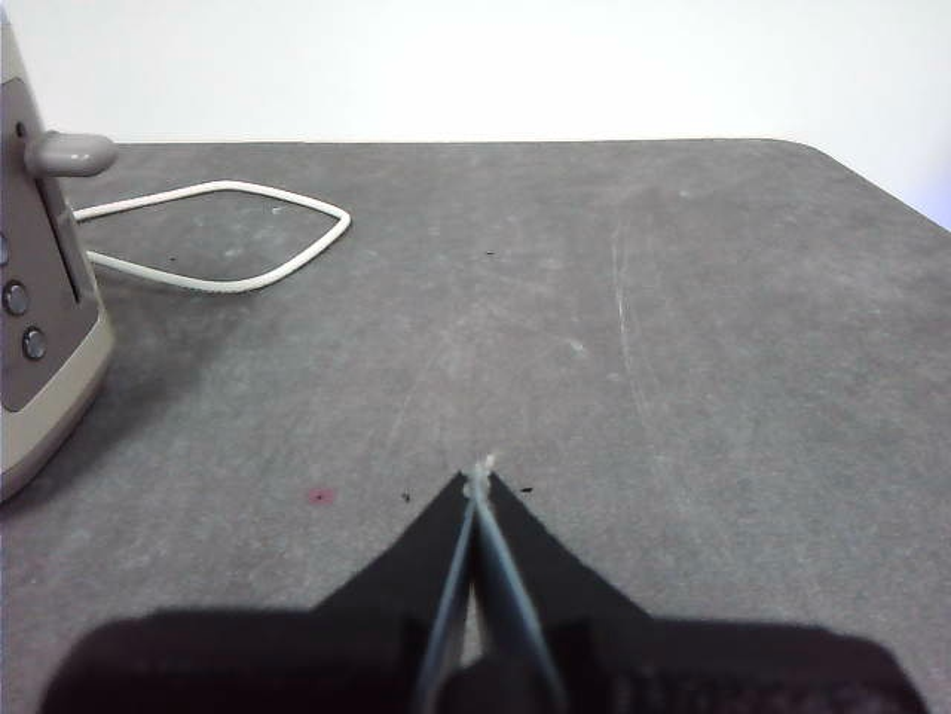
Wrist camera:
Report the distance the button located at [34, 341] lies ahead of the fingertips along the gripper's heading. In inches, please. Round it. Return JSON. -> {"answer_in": 5}
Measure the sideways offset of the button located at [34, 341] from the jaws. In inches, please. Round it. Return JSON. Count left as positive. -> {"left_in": 7}
